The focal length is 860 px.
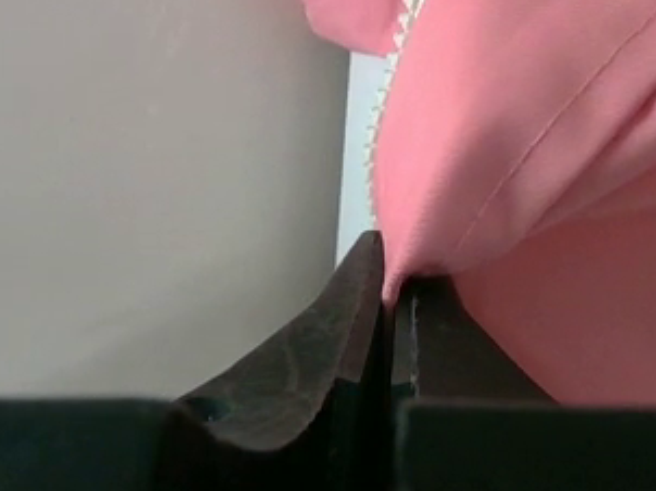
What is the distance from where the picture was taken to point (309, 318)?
10.6 centimetres

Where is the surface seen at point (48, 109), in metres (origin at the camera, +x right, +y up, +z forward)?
(-0.222, 0.110, 0.703)

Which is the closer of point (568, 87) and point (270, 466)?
point (270, 466)

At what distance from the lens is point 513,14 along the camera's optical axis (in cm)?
12.5

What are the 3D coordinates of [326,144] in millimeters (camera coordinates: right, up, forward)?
(0, 96, 807)

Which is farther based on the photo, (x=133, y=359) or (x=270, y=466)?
(x=133, y=359)

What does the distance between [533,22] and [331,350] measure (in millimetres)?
60

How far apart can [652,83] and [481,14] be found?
29 millimetres

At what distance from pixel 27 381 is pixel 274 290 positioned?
0.217 meters

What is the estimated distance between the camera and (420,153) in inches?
4.96

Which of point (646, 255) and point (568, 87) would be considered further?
point (646, 255)

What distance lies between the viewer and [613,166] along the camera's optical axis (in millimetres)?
119

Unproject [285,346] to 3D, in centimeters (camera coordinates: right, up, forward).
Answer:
(-0.4, -1.1, 9.8)

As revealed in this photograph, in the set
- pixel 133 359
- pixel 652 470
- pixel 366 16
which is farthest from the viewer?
pixel 133 359

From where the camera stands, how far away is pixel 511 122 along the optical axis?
11.6 cm

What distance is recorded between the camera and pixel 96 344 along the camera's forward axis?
749mm

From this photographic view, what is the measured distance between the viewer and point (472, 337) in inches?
3.86

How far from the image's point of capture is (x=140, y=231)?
0.749 meters

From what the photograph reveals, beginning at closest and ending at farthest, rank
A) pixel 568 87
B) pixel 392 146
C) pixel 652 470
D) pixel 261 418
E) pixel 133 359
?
pixel 652 470, pixel 261 418, pixel 568 87, pixel 392 146, pixel 133 359

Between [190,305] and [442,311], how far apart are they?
2.248 ft

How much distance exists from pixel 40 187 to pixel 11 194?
0.021 metres

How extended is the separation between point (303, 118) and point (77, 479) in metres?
0.770

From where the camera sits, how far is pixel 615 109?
0.116m
